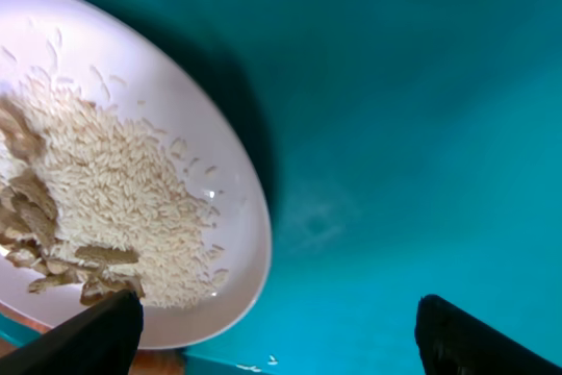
Which way should the camera turn, right or left, for the teal tray @ <416, 108> to still be visible after whatever is at the centre of the current view has left the frame? Answer in JSON.
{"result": "right"}
Want the teal tray @ <416, 108> closer to the image centre? Push it from which side, left or right? Answer in JSON.
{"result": "right"}
Moving sideways at a steady speed, the white plate @ <16, 26> would exit the picture slowest by heading which way, left or right? Answer in JSON.
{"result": "right"}
Should the camera pan right to bring the white plate @ <16, 26> to the centre of the shot? Answer in JSON.
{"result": "no"}
